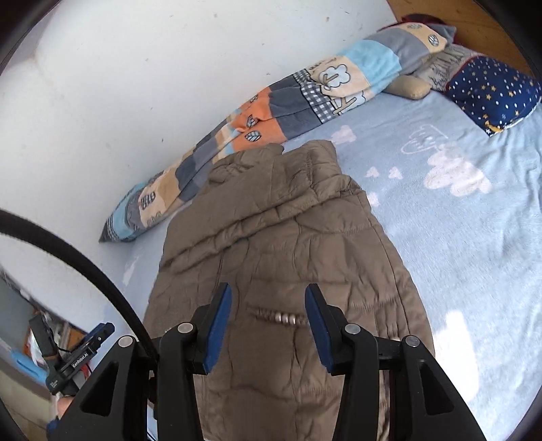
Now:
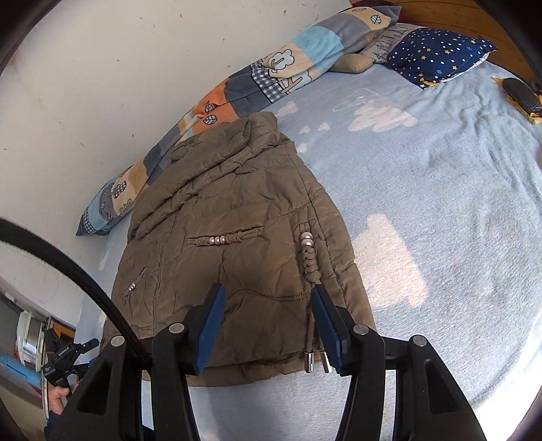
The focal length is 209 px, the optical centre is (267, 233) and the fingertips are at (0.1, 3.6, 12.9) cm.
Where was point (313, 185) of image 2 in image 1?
[403, 275]
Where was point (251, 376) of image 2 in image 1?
out of view
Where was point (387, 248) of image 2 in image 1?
[458, 350]
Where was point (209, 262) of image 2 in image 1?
[277, 345]
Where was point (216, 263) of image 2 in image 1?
[287, 349]
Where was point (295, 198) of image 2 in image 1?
[383, 288]
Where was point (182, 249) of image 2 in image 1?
[238, 315]
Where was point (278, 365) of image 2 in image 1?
out of view
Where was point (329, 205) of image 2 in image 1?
[419, 305]
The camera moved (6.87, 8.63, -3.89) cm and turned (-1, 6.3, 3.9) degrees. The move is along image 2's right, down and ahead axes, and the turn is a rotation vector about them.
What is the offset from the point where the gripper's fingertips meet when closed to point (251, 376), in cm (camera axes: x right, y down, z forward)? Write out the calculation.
Same point in image 1: out of view, so can't triangulate
Estimated depth ≈ 16.4 cm
Right of the camera ≈ -1.5 cm
Down from the camera ≈ 13.5 cm
Offset = (right, down, depth) − fingertips = (-1.5, 13.5, 16.4) − (0.1, 3.6, 12.9) = (-1.6, 9.9, 3.5) cm
Between the fingers? no
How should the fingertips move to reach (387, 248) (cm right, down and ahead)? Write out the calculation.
Same point in image 1: (458, 350)
Lens distortion: too large to triangulate
Estimated depth ≈ 17.6 cm
Right of the camera ≈ 11.5 cm
Down from the camera ≈ 1.4 cm
Offset = (right, down, depth) − fingertips = (11.5, 1.4, 17.6) − (0.1, 3.6, 12.9) = (11.4, -2.2, 4.7) cm
Between the fingers? no
